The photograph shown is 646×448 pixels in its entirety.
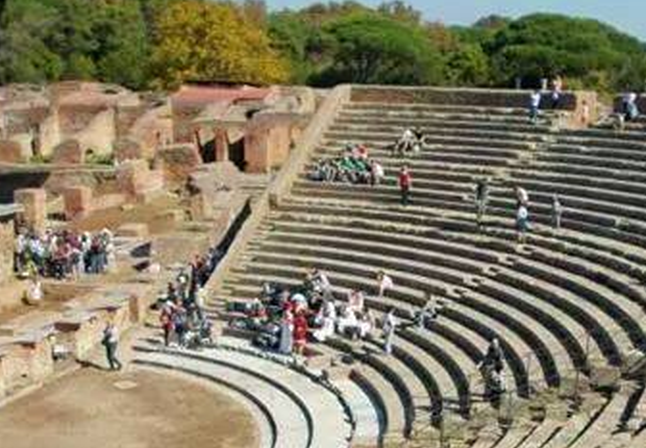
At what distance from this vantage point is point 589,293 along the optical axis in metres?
18.7

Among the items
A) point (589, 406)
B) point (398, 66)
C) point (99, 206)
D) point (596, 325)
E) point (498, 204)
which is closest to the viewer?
point (589, 406)

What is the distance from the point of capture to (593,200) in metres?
23.0

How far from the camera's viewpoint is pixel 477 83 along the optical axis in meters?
69.1

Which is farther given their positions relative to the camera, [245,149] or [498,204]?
[245,149]

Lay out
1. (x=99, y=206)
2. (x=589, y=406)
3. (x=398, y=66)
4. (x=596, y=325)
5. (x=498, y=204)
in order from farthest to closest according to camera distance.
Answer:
(x=398, y=66) → (x=99, y=206) → (x=498, y=204) → (x=596, y=325) → (x=589, y=406)

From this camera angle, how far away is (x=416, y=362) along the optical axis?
19027 millimetres

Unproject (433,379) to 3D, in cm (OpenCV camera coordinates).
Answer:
(180, 254, 1811)

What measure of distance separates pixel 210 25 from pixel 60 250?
119 ft

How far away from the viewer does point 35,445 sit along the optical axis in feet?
56.6

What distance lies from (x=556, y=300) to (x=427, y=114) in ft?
40.4

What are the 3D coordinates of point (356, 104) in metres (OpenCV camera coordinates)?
(0.97, -3.37, 32.05)

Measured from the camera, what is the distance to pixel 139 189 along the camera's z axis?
3723 centimetres

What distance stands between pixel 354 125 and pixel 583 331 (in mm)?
14635

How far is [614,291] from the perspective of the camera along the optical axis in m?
18.5

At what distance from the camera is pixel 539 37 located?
6769 cm

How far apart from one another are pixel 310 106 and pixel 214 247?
1327cm

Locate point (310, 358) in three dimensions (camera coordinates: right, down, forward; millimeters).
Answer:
(-228, 2457, 20400)

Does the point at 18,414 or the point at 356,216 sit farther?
the point at 356,216

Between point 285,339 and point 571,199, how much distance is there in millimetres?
7008

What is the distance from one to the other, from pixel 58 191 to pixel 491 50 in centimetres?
4287

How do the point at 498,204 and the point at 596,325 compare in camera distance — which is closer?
the point at 596,325

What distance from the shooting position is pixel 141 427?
59.0 ft
